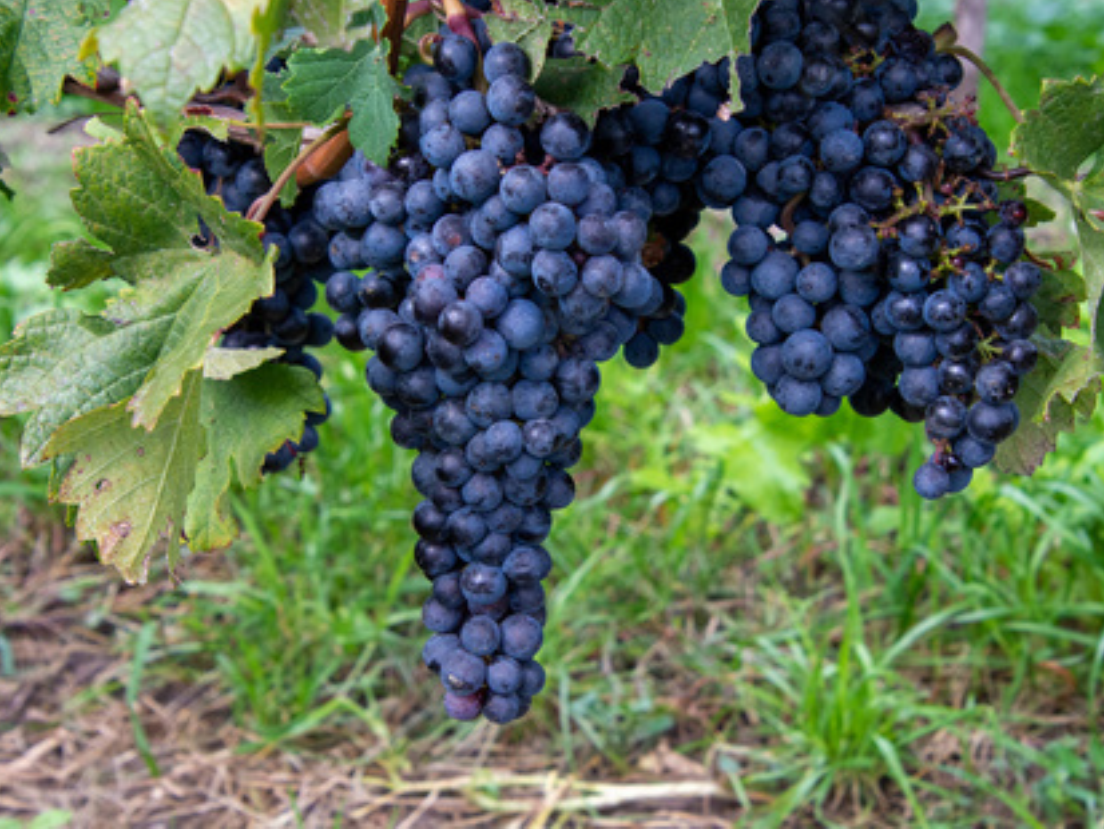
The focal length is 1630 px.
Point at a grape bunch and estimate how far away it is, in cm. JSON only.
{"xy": [501, 327], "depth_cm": 44.9}
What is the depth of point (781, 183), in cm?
48.7
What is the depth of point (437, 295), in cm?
44.6
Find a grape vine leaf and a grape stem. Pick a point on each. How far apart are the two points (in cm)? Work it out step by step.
Grape vine leaf: pixel (153, 303), depth ~ 48.2 cm
Grape stem: pixel (290, 172), depth ~ 48.3 cm
Offset across the image ~ 5.6 cm
Depth offset = 48.3 - 48.2 = 0.1 cm
Total distance = sqrt(offset across the image**2 + depth offset**2) = sqrt(5.6**2 + 0.1**2) = 5.6 cm
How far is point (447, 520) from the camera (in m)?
0.492
